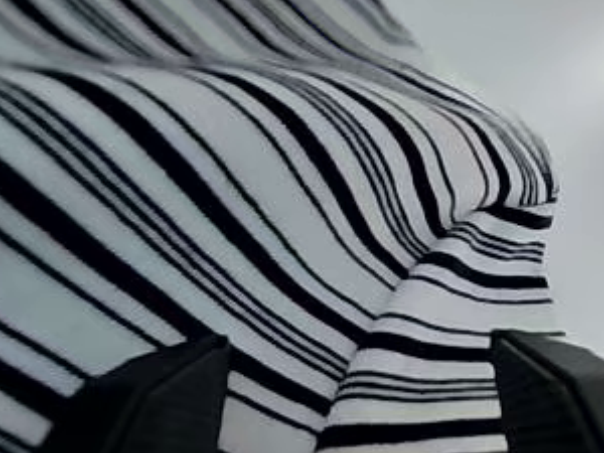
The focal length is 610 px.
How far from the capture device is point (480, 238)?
0.532 feet

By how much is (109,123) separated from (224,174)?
22mm

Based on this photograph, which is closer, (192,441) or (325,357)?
(192,441)

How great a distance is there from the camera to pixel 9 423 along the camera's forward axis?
9.3 cm

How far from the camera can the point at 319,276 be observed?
0.13 meters

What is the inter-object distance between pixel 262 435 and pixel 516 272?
3.50 inches

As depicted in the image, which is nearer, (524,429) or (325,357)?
(524,429)

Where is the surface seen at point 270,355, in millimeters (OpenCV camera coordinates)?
(-6, 25, 119)

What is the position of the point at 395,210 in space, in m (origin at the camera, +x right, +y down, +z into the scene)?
(0.023, -0.004, 0.148)

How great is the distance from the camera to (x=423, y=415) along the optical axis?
0.417 ft

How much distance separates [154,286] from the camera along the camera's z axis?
113 millimetres

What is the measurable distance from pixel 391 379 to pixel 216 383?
49 mm

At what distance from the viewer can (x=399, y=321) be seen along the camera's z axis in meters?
0.14

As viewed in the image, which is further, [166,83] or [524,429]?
[166,83]

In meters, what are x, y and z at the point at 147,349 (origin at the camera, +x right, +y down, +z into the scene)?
(-0.026, 0.021, 0.108)

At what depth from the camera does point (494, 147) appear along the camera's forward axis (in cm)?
18.0

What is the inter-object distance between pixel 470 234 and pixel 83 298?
98 millimetres

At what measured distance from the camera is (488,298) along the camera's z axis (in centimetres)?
15.3

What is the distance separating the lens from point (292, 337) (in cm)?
12.3

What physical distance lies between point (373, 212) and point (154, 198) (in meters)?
0.05

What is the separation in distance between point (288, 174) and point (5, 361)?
0.06 m
